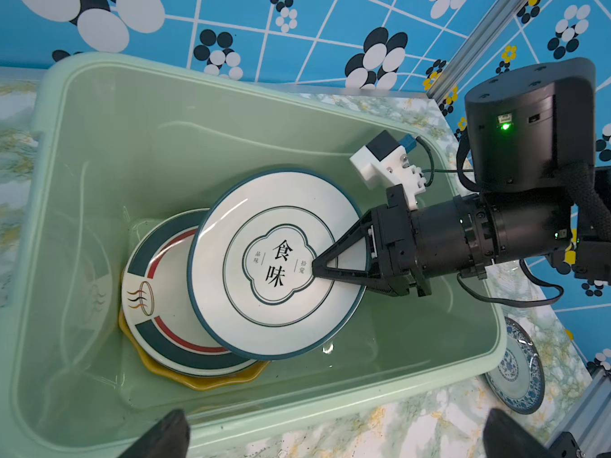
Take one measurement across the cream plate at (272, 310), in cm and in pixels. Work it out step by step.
Physical size ≈ 17.0 cm
Edge pixels: (269, 172), (281, 358)
Apparent size = √((281 − 269)² + (358 − 172)²) = 186 px
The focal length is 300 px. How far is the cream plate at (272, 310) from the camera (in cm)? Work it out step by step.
Depth = focal length × physical size / apparent size = 300 × 17.0 / 186 = 27.4 cm
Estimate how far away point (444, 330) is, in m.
0.337
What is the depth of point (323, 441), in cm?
36.5
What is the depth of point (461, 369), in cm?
24.5
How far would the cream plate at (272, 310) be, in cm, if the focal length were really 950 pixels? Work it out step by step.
Depth = focal length × physical size / apparent size = 950 × 17.0 / 186 = 86.8 cm
